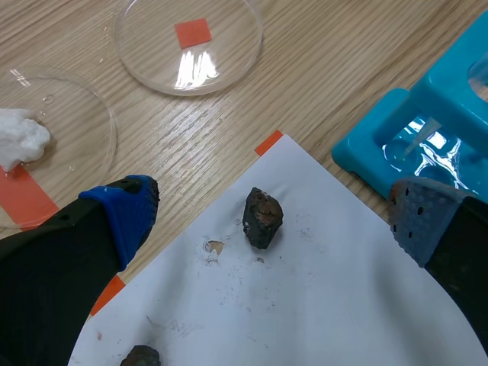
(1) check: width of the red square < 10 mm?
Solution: No.
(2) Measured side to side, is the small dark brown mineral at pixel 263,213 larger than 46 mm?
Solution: No.
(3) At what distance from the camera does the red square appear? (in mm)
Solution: 192 mm.
